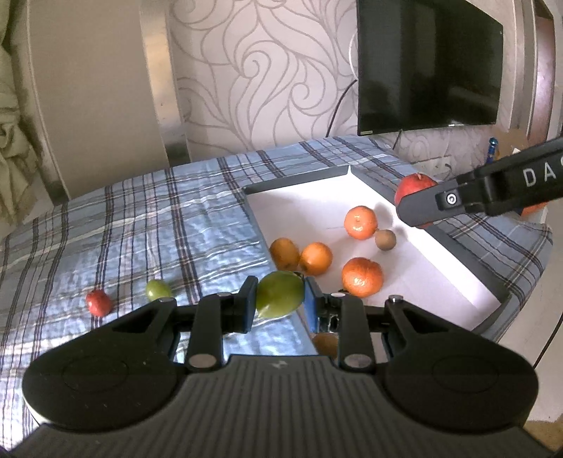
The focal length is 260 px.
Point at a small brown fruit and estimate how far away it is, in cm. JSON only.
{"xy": [385, 240], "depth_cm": 26.9}
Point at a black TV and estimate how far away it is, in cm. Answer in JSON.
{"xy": [429, 67], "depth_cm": 63.6}
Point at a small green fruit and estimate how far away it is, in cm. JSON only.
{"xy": [158, 290], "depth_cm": 24.3}
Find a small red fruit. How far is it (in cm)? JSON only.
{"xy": [99, 302], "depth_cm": 22.5}
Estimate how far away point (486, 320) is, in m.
0.146
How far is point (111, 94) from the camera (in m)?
0.431
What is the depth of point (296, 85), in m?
0.628
